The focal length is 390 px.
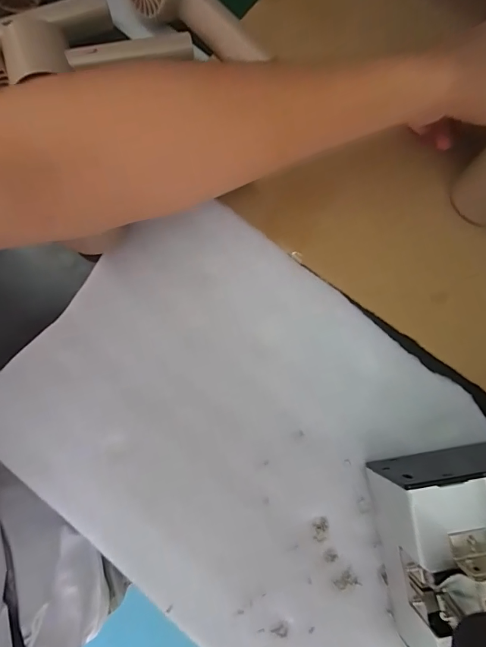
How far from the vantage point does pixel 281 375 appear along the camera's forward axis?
0.33m

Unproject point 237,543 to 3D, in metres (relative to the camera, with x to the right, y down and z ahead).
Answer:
(-0.005, 0.172, 0.301)

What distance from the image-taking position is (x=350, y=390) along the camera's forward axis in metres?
0.32

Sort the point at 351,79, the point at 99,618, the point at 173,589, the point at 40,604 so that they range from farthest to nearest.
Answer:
the point at 99,618, the point at 40,604, the point at 173,589, the point at 351,79

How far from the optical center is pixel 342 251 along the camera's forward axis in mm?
344

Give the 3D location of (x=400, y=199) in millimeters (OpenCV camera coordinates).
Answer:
(140, -111, 348)

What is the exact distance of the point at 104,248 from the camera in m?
0.33

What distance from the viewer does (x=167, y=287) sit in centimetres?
33.1

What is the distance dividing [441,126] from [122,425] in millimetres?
379

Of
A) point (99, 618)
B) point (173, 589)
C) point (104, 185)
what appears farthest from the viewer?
point (99, 618)

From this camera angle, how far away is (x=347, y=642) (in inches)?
11.52

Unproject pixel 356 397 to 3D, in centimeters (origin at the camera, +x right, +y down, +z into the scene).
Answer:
(9.3, 6.1, 32.1)

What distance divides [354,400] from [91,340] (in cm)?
22.3

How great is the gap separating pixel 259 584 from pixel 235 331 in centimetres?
19.7

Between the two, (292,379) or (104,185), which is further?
(292,379)

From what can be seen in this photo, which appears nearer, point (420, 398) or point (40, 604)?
point (420, 398)

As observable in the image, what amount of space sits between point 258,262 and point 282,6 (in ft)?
0.94

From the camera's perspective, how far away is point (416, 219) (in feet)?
1.15

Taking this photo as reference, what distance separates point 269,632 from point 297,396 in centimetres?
17.7

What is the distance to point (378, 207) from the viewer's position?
34.6 centimetres

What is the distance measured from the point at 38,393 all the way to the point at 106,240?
136mm

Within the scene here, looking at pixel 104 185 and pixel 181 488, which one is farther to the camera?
pixel 181 488

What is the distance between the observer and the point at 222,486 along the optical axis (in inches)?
12.23
